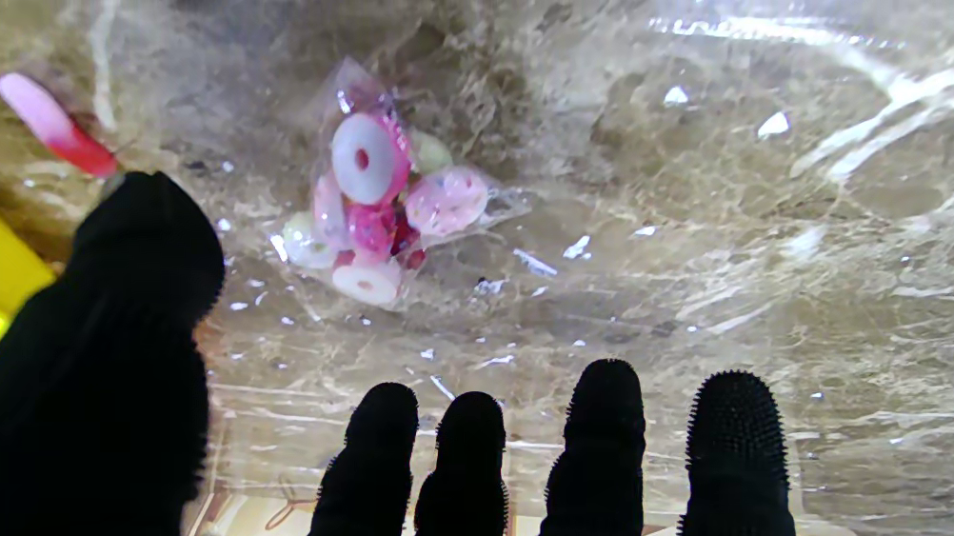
Operator: The pink-red candy seen at 448,196 is how far from the camera? Report lengths in centimetres.
Robot: 15 centimetres.
Operator: Tell me if the pink-red candy seen at 448,196 is wider than 4 centimetres.
Robot: No.
